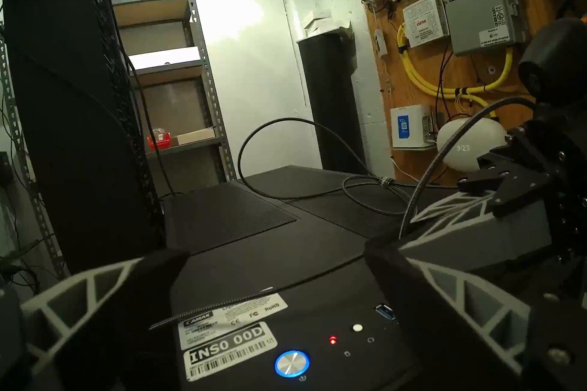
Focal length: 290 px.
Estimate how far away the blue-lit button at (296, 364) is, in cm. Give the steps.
Actual size: about 1.8 cm
Opposite edges: (274, 364), (310, 364)
Apparent size = 310 - 274 = 36 px
Distance = focal length * actual size / apparent size = 290 * 1.8 / 36 = 14.5 cm
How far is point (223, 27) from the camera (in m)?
1.684
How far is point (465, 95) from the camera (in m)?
1.077
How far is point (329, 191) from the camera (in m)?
0.428
